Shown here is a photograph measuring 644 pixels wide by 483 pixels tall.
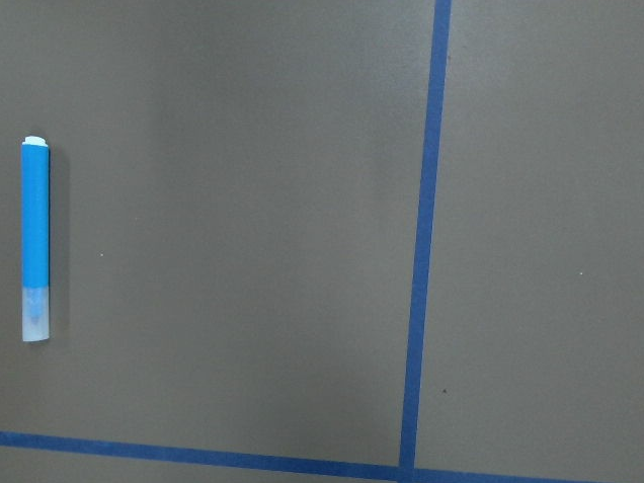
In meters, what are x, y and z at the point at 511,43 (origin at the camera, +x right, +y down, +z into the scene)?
(0.121, -0.126, 0.296)

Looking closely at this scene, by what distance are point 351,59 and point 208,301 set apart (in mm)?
184

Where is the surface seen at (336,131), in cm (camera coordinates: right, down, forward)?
(1.0, -7.2, 30.3)

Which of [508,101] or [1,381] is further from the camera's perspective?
[1,381]

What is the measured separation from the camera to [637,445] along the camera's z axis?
0.30 metres

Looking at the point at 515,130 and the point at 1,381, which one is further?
the point at 1,381

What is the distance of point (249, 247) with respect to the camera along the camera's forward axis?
12.11 inches

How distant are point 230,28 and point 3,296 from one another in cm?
23.6

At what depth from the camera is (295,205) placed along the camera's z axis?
1.002ft

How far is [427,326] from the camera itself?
30.3cm

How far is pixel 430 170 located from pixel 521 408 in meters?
0.17

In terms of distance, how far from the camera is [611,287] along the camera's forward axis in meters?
0.30

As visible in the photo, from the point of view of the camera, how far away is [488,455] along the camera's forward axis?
30.3 cm

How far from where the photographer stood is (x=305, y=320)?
0.31 meters

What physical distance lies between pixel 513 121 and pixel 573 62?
0.171ft

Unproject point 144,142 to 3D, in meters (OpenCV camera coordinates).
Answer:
(-0.118, -0.066, 0.309)

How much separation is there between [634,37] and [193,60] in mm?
282

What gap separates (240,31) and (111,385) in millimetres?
250

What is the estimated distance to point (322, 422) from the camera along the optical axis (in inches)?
12.11

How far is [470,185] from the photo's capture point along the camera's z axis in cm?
30.0
